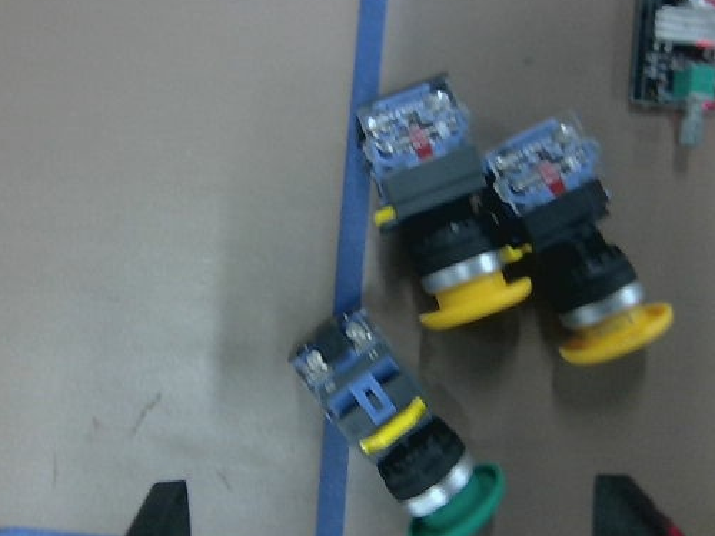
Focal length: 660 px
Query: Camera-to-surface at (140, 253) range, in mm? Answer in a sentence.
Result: It's roughly 239 millimeters from the lens.
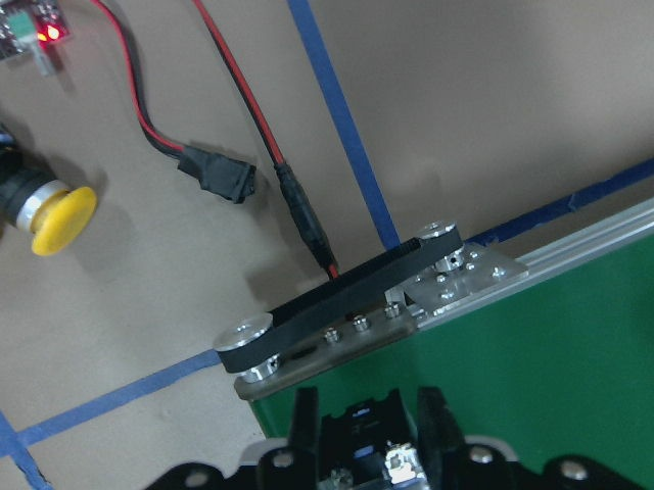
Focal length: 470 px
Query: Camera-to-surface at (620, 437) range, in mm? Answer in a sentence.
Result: It's roughly 223 millimeters from the lens.
